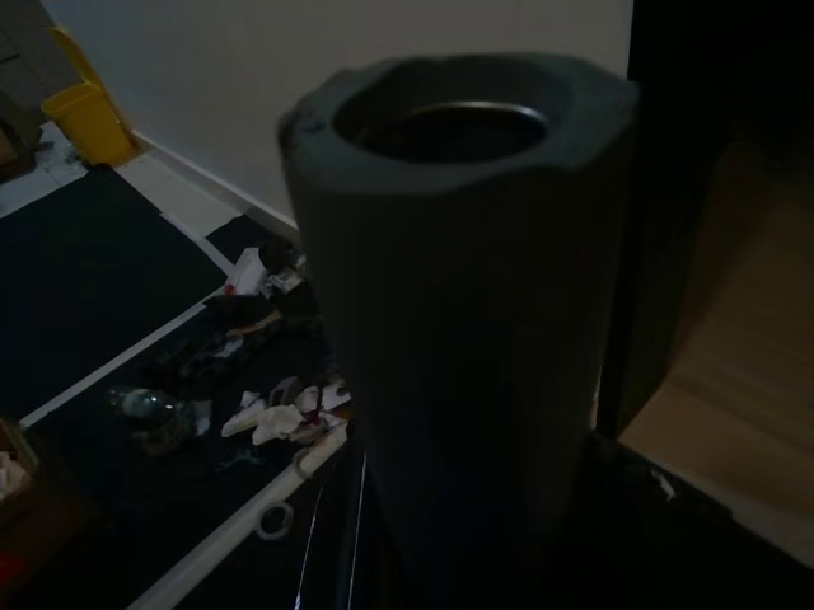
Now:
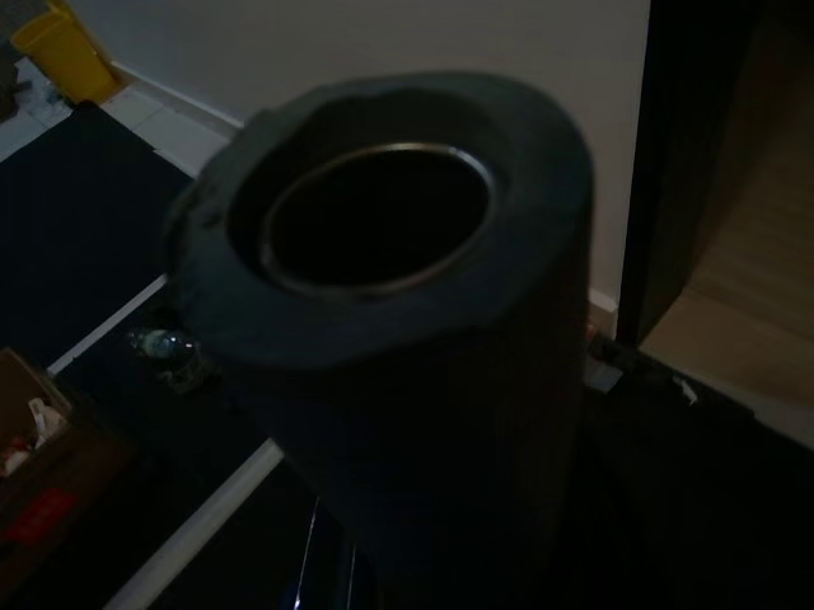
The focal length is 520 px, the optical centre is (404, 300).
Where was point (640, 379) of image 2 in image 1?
[618, 470]
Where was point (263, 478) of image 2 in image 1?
[228, 552]
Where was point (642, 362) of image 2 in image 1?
[622, 454]
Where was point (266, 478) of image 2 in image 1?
[231, 552]
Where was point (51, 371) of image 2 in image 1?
[23, 424]
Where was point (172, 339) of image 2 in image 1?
[153, 399]
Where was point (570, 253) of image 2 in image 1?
on the gripper
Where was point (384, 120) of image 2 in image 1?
moved
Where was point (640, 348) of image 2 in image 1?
[619, 440]
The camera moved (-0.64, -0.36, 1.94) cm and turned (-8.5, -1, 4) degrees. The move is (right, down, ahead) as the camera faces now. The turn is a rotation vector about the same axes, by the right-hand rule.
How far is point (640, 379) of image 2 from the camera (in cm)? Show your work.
Same point in image 1: (618, 470)
Lens distortion: small
With the camera's turn undone = (618, 470) rotated by (8.5, 1, -4) degrees = (630, 374)
Disparity in x = 630 - 640 = -10 px
Pixels from centre = 630 - 404 = 226 px
Depth = (focal length · move right - pixels from centre · move ahead) / disparity = (520 · (-0.64) - 226 · 1.94) / (-10) = (-332.8 - 438.44) / (-10) = -771.24 / (-10) = 77.1 cm
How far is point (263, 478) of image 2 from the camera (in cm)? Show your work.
Same point in image 1: (228, 552)
Lens distortion: small
With the camera's turn undone = (228, 552) rotated by (8.5, 1, -4) degrees = (262, 472)
Disparity in y = 472 - 478 = -6 px, too small to triangulate
Depth by eye ≈ 86.2 cm
